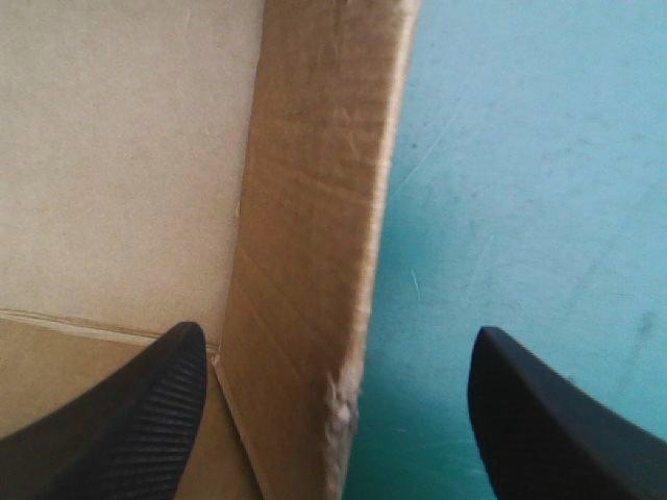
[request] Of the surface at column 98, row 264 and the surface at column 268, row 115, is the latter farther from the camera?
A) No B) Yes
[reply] A)
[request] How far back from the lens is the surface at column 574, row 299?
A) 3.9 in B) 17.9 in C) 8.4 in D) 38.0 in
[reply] C)
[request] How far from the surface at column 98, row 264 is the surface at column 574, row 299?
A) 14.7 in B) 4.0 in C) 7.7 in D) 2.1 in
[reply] C)
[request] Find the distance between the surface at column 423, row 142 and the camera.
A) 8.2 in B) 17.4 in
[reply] A)
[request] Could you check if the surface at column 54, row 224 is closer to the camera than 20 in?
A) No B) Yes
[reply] B)
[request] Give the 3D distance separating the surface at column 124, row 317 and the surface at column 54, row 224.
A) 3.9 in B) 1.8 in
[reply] B)
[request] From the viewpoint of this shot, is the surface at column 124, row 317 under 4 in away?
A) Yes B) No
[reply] B)
